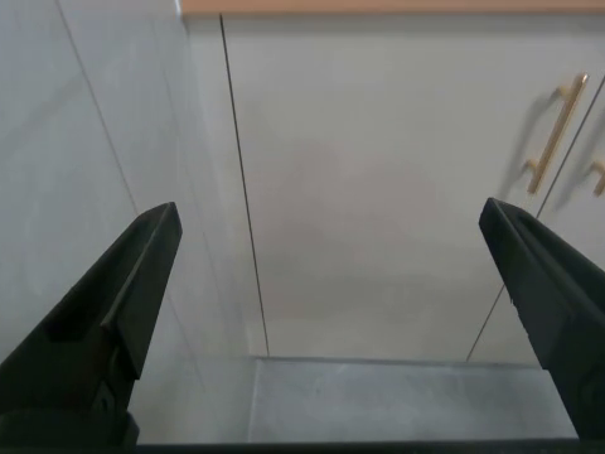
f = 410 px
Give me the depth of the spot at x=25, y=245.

8.0 in

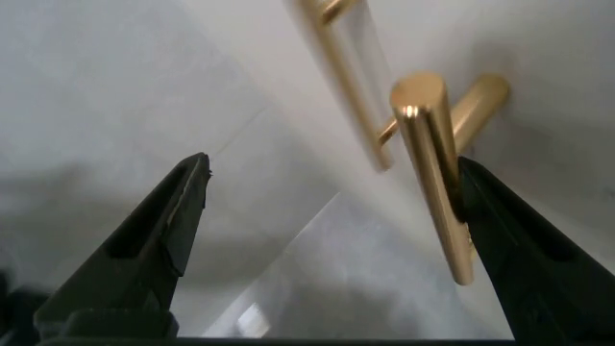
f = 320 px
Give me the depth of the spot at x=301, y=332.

30.2 in

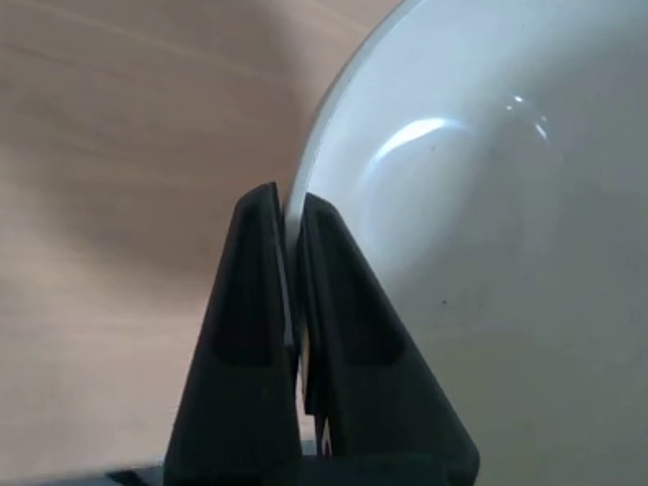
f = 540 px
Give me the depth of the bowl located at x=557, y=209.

8.2 in

